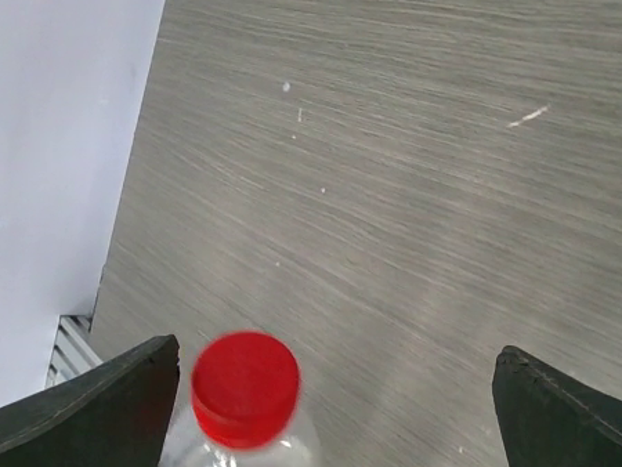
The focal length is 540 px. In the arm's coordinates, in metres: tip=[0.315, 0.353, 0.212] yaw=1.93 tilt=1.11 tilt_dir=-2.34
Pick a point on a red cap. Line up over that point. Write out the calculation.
Red cap: at (246, 373)
Spot straight below the gripper: (565, 343)
Gap right in the picture ≈ -0.021 m
Gap up in the picture ≈ -0.006 m
Picture right, in the arm's axes = (cos(yaw), sin(yaw)) = (cos(1.93), sin(1.93)) = (-0.352, 0.936)
Picture up, in the arm's axes = (-sin(yaw), cos(yaw)) = (-0.936, -0.352)
Move = gap right × picture right + gap up × picture up = -0.021 × (-0.352, 0.936) + (-0.006) × (-0.936, -0.352) = (0.013, -0.018) m
Target = tip + move = (0.315, 0.353) + (0.013, -0.018) = (0.328, 0.335) m
Length of the move = √(0.013² + (-0.018)²) = 0.022 m
Lined up before moving (within 0.02 m)? 0.022 ≥ 0.02, so no
